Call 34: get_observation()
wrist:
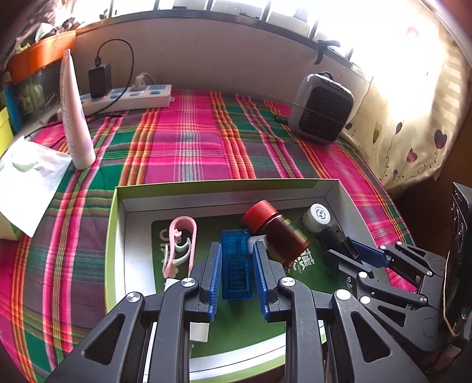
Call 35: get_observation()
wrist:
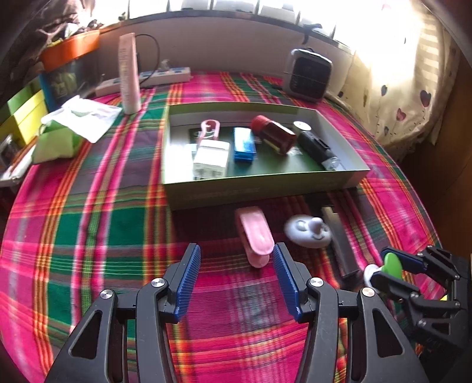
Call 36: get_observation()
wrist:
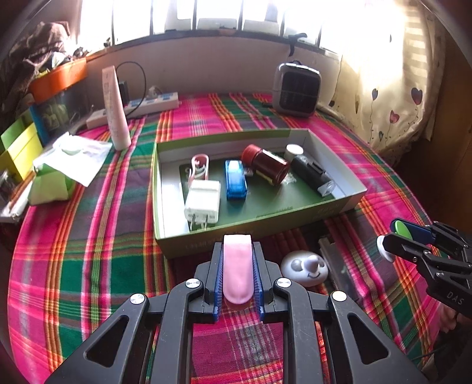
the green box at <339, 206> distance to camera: 18 cm.
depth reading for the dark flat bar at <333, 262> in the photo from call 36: 15 cm.
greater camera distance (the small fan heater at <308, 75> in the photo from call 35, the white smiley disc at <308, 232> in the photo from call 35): The small fan heater.
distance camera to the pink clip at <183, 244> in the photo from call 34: 13 cm.
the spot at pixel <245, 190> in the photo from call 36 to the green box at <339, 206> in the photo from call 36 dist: 11 cm.
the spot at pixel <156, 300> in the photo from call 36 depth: 7 cm.
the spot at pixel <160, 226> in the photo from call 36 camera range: 15 cm.
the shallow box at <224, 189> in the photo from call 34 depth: 16 cm.
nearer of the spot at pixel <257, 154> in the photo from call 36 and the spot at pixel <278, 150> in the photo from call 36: The spot at pixel <257, 154> in the photo from call 36.
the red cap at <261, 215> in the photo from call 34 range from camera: 15 cm.
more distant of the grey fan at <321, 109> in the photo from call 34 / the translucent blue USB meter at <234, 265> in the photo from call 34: The grey fan.
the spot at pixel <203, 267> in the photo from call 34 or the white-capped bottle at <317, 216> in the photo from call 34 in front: The spot at pixel <203, 267> in the photo from call 34.
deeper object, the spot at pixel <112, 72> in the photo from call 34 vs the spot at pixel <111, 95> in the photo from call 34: The spot at pixel <112, 72> in the photo from call 34.
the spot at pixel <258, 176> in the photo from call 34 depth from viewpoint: 22 cm.
